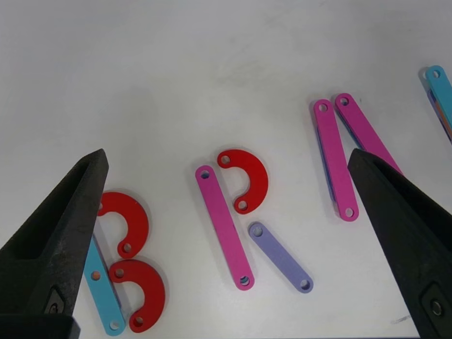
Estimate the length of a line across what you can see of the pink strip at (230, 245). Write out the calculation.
True span ~ 13.1 cm
Edges: (202, 166), (247, 289)
Apparent span = sqrt((247 - 202)**2 + (289 - 166)**2) = 131 px
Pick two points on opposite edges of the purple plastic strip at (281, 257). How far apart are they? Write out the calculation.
True span ~ 8.9 cm
Edges: (251, 224), (310, 290)
Apparent span = sqrt((310 - 251)**2 + (290 - 224)**2) = 89 px
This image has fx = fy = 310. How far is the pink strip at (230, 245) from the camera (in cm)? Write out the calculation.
Distance = focal length * true span / apparent span = 310 * 13.1 / 131 = 31.0 cm
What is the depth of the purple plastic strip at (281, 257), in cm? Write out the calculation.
Distance = focal length * true span / apparent span = 310 * 8.9 / 89 = 31.0 cm
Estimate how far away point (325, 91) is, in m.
0.345
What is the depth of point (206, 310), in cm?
31.3
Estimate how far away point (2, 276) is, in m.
0.071
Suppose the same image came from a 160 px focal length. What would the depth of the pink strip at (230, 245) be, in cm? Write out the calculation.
Distance = focal length * true span / apparent span = 160 * 13.1 / 131 = 16.0 cm
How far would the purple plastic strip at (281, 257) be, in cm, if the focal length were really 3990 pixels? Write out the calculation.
Distance = focal length * true span / apparent span = 3990 * 8.9 / 89 = 399.0 cm
